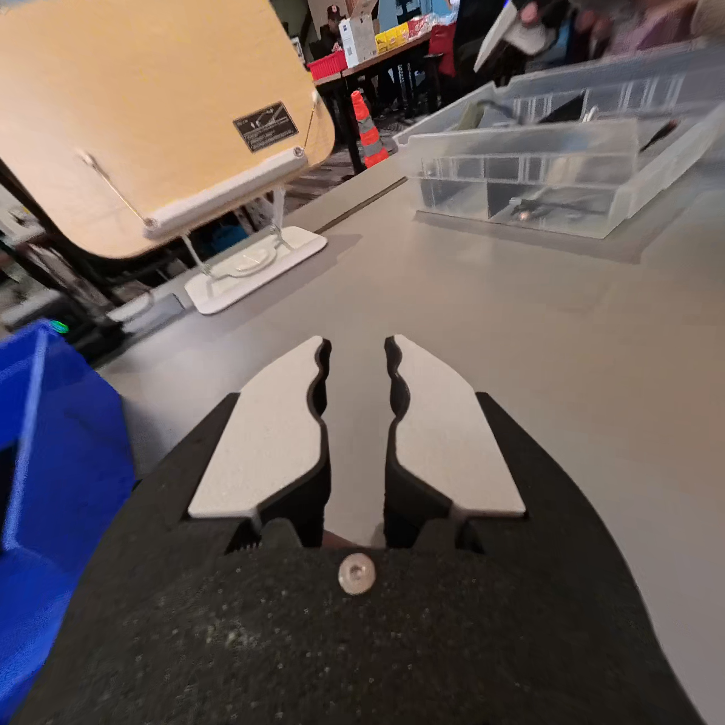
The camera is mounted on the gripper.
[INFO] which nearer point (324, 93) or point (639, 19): point (639, 19)
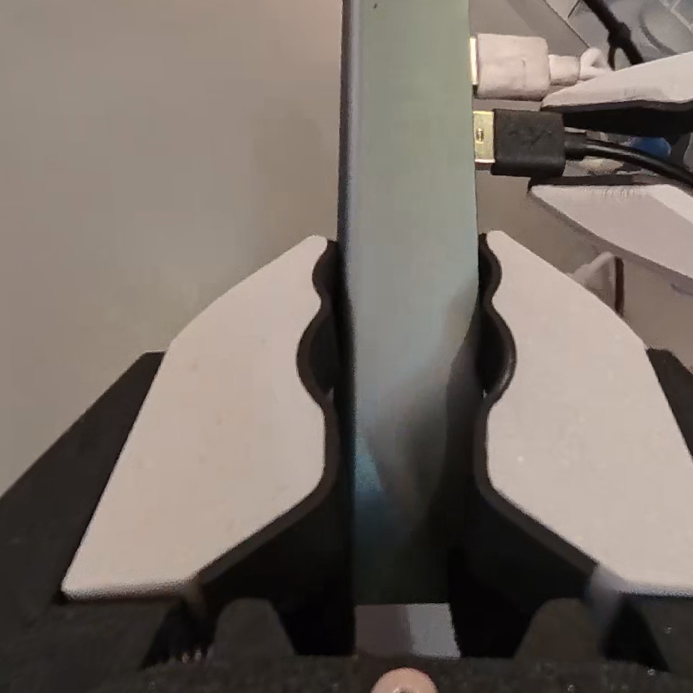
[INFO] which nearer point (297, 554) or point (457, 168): point (297, 554)
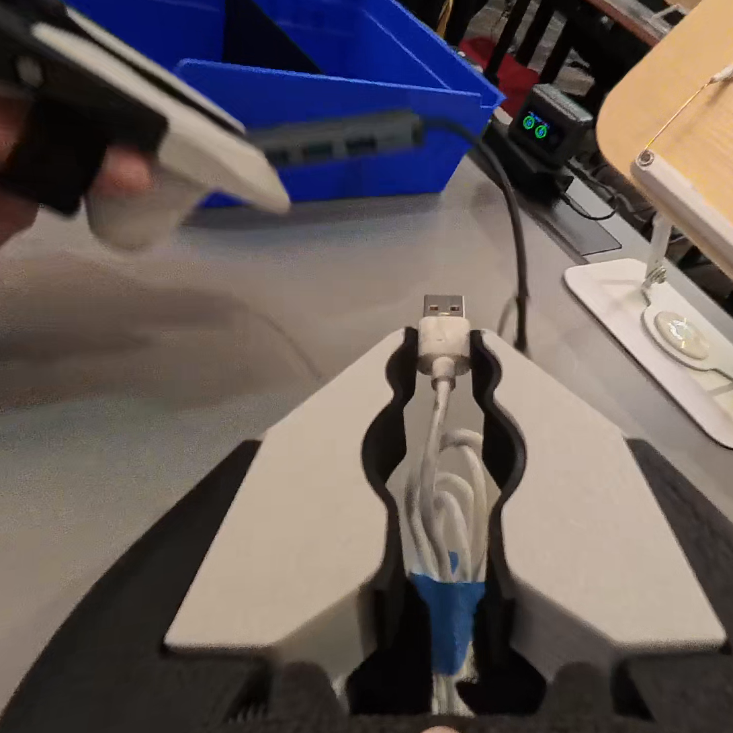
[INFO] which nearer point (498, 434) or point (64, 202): point (498, 434)
